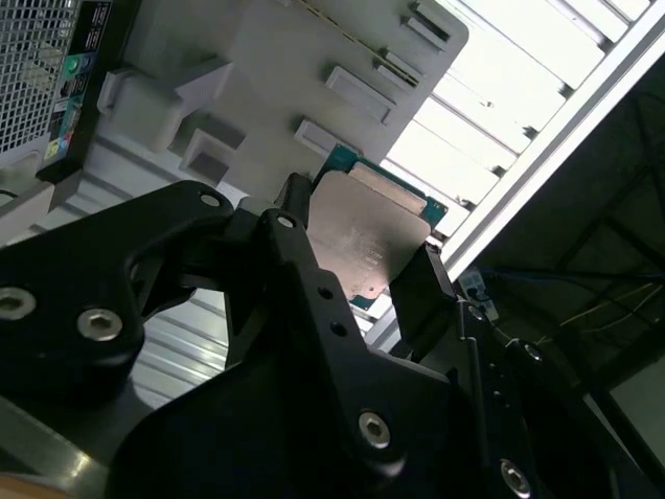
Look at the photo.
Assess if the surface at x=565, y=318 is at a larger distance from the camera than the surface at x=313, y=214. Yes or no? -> yes
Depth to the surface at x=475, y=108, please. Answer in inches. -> 13.3
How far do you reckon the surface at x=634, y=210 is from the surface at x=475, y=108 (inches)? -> 46.6
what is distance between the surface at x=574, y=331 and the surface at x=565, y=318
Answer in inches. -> 3.1
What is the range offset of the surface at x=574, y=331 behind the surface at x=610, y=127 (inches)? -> 14.2
